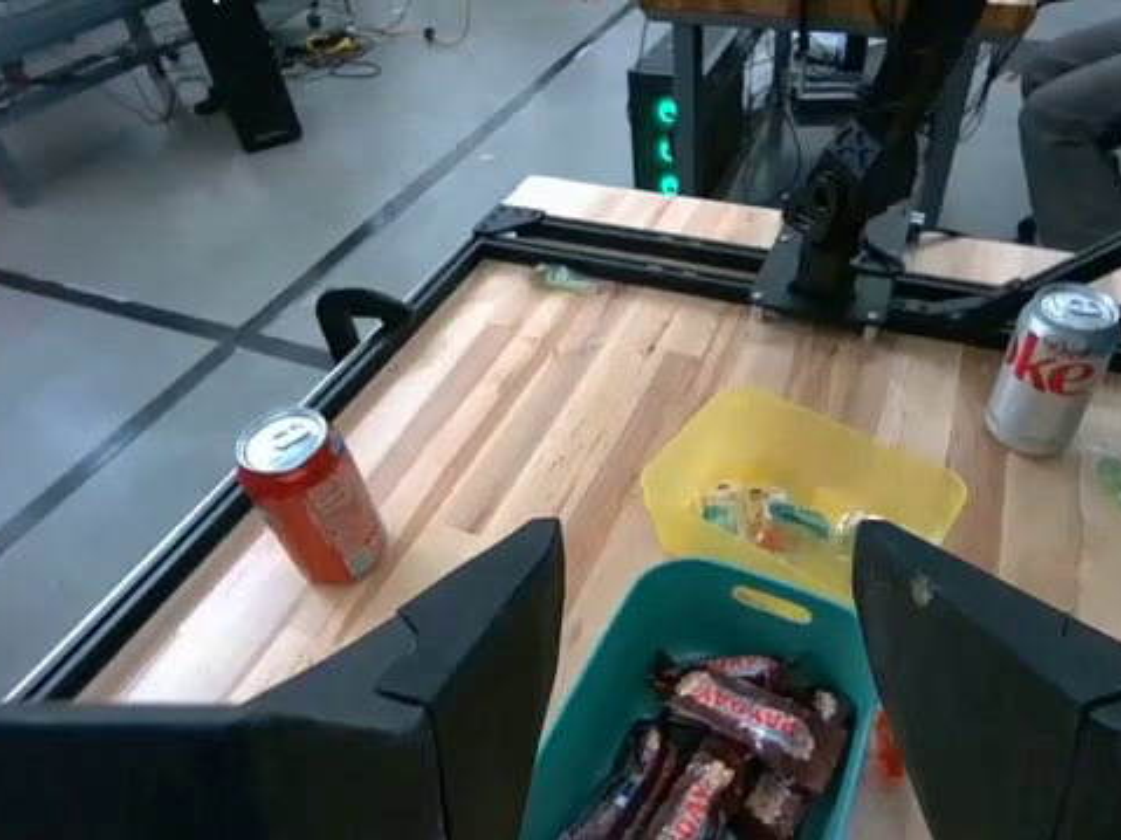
<question>Hauling the red can @ (x=303, y=483) over to the silver can @ (x=1068, y=328), which side of the red can @ (x=303, y=483) is the leading side, right or left?</question>
<answer>Right.</answer>
<question>Where would the yellow bin @ (x=754, y=441) land, bottom or top, once the image is given a quarter-turn counterclockwise?</question>
<answer>Top.</answer>
<question>To centre the yellow bin @ (x=754, y=441), which direction would be counterproductive to pan, right or left?</question>
<answer>Left.</answer>
<question>A gripper sweeps horizontally across the image from the left edge to the right edge. Which does it pass first, the red can @ (x=303, y=483) or the silver can @ (x=1068, y=328)?</question>
<answer>The red can.</answer>
